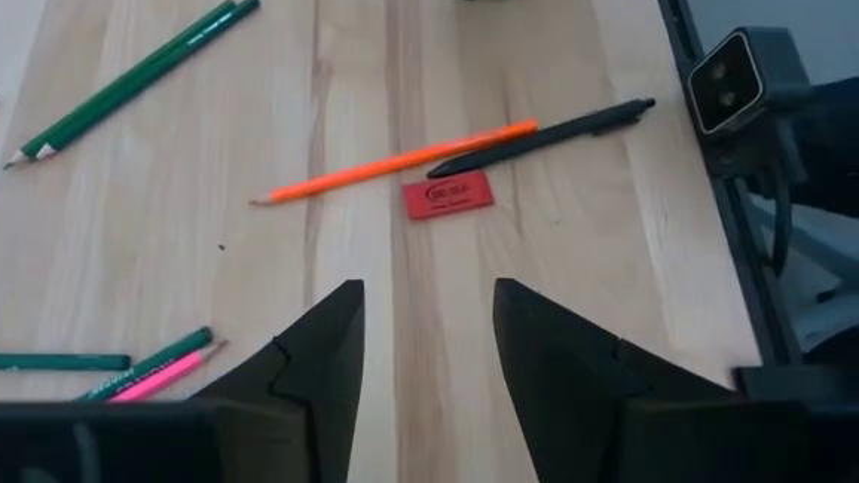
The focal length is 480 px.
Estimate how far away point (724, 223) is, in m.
0.266
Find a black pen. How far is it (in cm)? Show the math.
Location: (547, 135)
Endpoints: (426, 175), (655, 105)
Size in pixels = sqrt((655 - 426)**2 + (175 - 105)**2) = 239 px
Physical size ~ 14.7 cm
Distance = focal length * physical size / size in pixels = 480 * 14.7 / 239 = 29.5 cm
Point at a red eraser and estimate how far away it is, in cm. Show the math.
Location: (449, 196)
Endpoints: (404, 204), (490, 187)
Size in pixels = sqrt((490 - 404)**2 + (204 - 187)**2) = 88 px
Physical size ~ 4.9 cm
Distance = focal length * physical size / size in pixels = 480 * 4.9 / 88 = 26.7 cm
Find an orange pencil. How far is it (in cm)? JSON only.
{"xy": [391, 161], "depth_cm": 27.7}
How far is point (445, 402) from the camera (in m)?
0.235
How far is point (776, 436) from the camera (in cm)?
3.8
